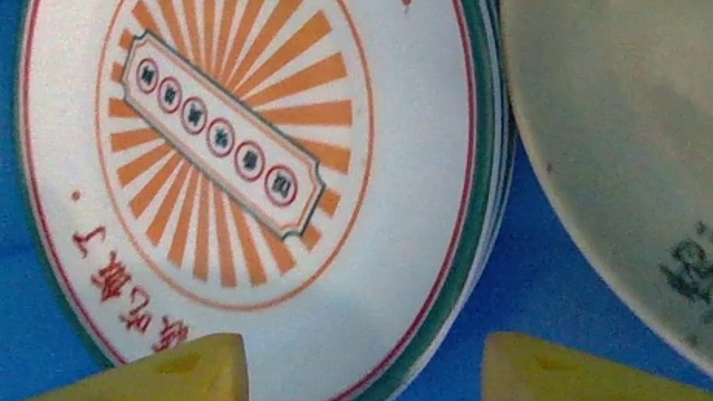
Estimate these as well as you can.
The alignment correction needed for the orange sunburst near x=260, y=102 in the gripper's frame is 2.8 centimetres left and 0.6 centimetres up.
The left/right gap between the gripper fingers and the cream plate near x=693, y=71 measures 6.1 centimetres right.
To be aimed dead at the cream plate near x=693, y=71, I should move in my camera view up.
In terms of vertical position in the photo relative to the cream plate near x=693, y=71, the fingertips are further down.
